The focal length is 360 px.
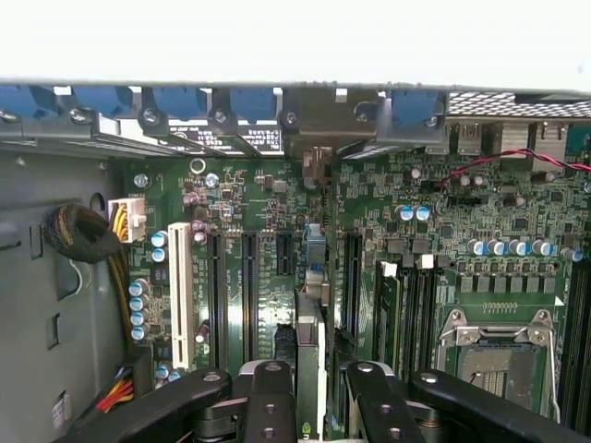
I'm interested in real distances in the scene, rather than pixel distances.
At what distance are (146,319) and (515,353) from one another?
234 millimetres

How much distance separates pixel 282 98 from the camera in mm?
103

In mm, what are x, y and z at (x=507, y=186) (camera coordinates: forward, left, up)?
(217, -128, 23)

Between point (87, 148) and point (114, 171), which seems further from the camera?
point (114, 171)

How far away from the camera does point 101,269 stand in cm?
20.4

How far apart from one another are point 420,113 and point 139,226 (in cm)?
16.7

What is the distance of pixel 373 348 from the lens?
0.743 ft

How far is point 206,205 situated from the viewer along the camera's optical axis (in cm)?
21.7

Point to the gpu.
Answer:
(312,354)

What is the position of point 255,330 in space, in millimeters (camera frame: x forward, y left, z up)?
(227, 25, -66)

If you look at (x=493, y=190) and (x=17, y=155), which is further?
(x=493, y=190)

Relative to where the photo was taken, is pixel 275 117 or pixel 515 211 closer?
pixel 275 117

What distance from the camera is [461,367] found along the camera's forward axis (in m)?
0.231

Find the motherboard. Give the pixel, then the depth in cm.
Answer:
(434,231), 22.1 cm

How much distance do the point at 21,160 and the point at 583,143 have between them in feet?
0.942

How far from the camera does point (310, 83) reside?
6.5cm

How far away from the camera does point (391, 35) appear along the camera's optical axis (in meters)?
0.063

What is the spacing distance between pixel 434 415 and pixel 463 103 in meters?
0.122

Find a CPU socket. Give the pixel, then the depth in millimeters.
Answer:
(493, 354), 230 millimeters

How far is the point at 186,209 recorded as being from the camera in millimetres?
217
